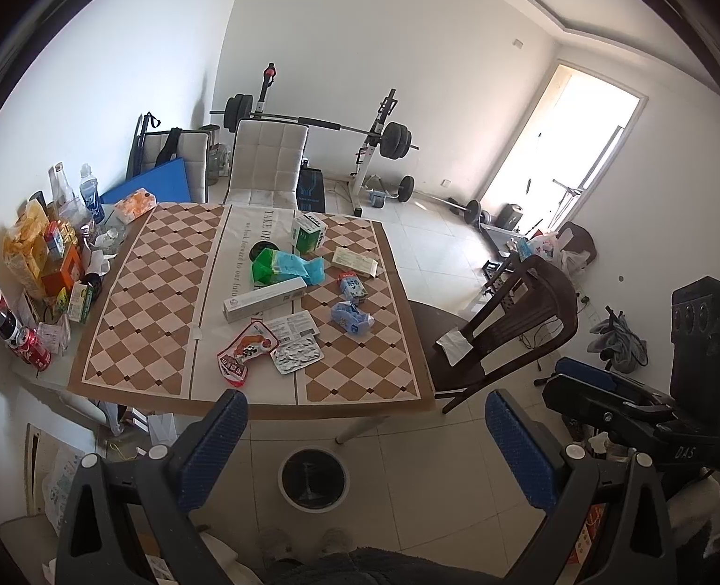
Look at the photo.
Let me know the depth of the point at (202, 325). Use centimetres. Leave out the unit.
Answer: 55.7
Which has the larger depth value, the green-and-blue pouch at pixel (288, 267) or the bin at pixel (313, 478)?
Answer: bin
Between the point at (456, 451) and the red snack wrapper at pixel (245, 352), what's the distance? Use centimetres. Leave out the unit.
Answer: 130.5
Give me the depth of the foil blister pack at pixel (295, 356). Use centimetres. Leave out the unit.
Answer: 57.4
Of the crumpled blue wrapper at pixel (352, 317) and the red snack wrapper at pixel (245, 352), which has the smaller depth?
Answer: red snack wrapper
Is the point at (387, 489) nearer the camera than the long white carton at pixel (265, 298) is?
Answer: no
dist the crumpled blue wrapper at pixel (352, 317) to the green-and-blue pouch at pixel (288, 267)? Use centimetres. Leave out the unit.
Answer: 20.6
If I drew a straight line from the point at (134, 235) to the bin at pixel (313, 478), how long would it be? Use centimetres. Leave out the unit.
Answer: 107.6
